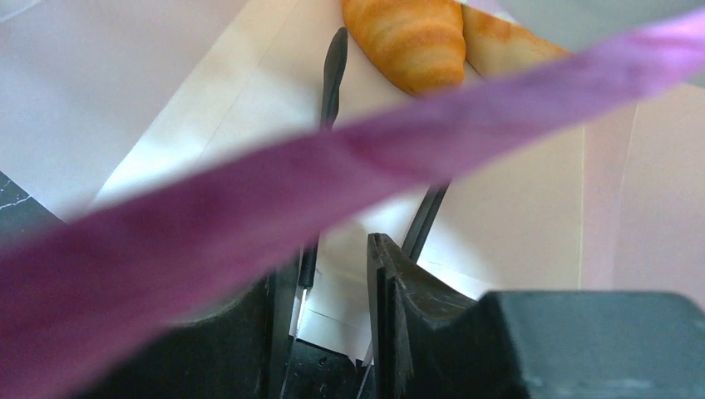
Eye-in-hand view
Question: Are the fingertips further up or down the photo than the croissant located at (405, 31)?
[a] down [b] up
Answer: a

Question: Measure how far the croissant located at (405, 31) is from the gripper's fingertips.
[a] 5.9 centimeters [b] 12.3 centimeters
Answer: b

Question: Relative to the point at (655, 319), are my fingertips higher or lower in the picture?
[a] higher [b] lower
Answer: a

